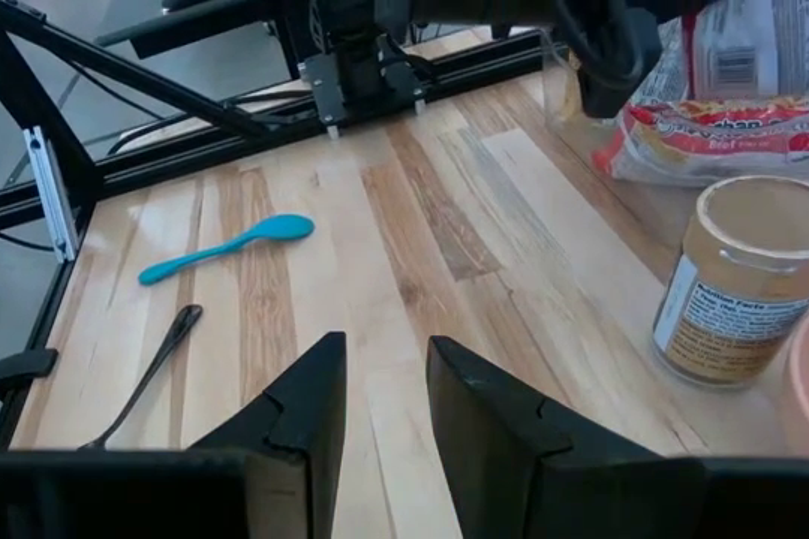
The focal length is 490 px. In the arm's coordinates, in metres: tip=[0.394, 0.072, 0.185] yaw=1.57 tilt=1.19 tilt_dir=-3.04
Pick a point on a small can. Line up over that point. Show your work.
Small can: pixel (743, 289)
Where the gripper would land: below the picture
Gap right in the picture ≈ 0.152 m
Gap up in the picture ≈ 0.090 m
Picture right, in the arm's axes = (cos(yaw), sin(yaw)) = (cos(1.57), sin(1.57)) = (0.001, 1.000)
Picture up, in the arm's axes = (-sin(yaw), cos(yaw)) = (-1.000, 0.001)
Move = gap right × picture right + gap up × picture up = 0.152 × (0.001, 1.000) + 0.090 × (-1.000, 0.001) = (-0.090, 0.152) m
Target = tip + move = (0.394, 0.072) + (-0.090, 0.152) = (0.304, 0.224) m
Length of the move = √((-0.090)² + 0.152²) = 0.177 m
Lined up before moving (within 0.02 m)? 0.177 ≥ 0.02, so no
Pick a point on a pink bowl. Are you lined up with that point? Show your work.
Pink bowl: pixel (800, 409)
Where the gripper would land: below the picture
Gap right in the picture ≈ 0.150 m
Gap up in the picture ≈ 0.040 m
Picture right, in the arm's axes = (cos(yaw), sin(yaw)) = (cos(1.57), sin(1.57)) = (0.001, 1.000)
Picture up, in the arm's axes = (-sin(yaw), cos(yaw)) = (-1.000, 0.001)
Move = gap right × picture right + gap up × picture up = 0.150 × (0.001, 1.000) + 0.040 × (-1.000, 0.001) = (-0.040, 0.150) m
Target = tip + move = (0.394, 0.072) + (-0.040, 0.150) = (0.354, 0.222) m
Length of the move = √((-0.040)² + 0.150²) = 0.155 m
Lined up (within 0.02 m)? 0.155 ≥ 0.02, so no
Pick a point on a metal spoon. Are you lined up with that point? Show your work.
Metal spoon: pixel (188, 315)
Where the gripper would land: below the picture
Gap right in the picture ≈ -0.195 m
Gap up in the picture ≈ 0.213 m
Picture right, in the arm's axes = (cos(yaw), sin(yaw)) = (cos(1.57), sin(1.57)) = (0.001, 1.000)
Picture up, in the arm's axes = (-sin(yaw), cos(yaw)) = (-1.000, 0.001)
Move = gap right × picture right + gap up × picture up = -0.195 × (0.001, 1.000) + 0.213 × (-1.000, 0.001) = (-0.213, -0.195) m
Target = tip + move = (0.394, 0.072) + (-0.213, -0.195) = (0.181, -0.123) m
Length of the move = √((-0.213)² + (-0.195)²) = 0.289 m
Lined up (within 0.02 m)? 0.289 ≥ 0.02, so no
